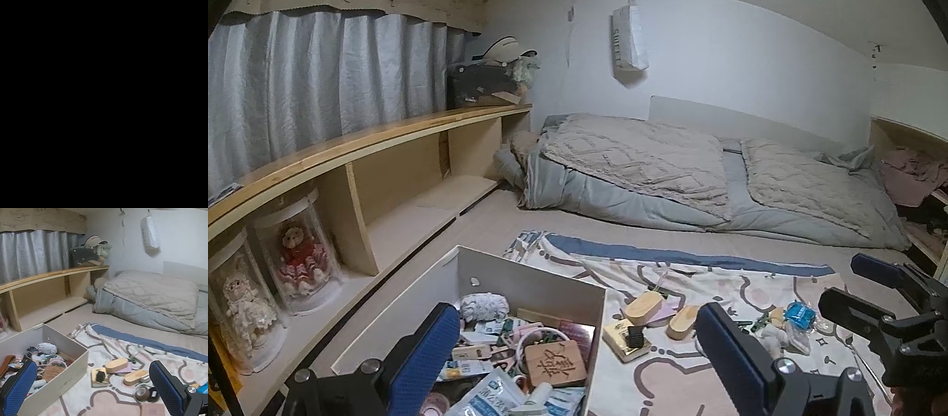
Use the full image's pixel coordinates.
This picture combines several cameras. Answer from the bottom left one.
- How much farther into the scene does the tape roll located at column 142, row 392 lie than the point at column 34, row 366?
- 25.2 cm.
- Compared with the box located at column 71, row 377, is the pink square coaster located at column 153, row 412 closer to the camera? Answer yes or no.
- Yes.
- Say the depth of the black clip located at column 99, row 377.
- 39.2 cm.
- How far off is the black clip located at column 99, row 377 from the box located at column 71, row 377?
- 9.1 cm.
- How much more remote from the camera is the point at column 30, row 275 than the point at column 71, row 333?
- 25.2 cm.
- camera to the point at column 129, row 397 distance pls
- 35.0 cm.
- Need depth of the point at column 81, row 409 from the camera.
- 30.4 cm.
